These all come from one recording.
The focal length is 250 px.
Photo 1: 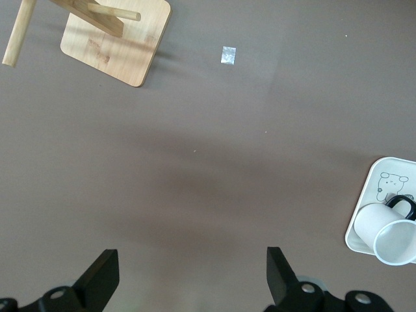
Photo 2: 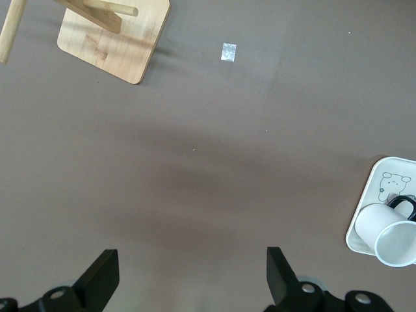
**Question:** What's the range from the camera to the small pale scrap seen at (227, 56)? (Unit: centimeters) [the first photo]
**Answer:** About 46.2 centimeters

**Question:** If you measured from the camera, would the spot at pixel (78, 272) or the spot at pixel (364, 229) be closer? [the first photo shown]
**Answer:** The spot at pixel (364, 229)

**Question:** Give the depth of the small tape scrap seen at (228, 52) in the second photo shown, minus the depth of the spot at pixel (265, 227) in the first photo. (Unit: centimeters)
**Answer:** -9.4 centimeters

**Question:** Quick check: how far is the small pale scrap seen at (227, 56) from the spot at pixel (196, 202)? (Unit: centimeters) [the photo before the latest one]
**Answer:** About 29.6 centimeters

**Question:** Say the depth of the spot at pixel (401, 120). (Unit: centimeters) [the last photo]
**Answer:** About 47.7 centimeters

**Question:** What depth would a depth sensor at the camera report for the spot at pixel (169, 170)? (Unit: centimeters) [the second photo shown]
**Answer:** About 51.1 centimeters

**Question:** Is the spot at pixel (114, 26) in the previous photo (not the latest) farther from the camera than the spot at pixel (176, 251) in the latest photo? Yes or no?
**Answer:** No

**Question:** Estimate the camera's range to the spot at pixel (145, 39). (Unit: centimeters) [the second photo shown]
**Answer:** About 44.3 centimeters

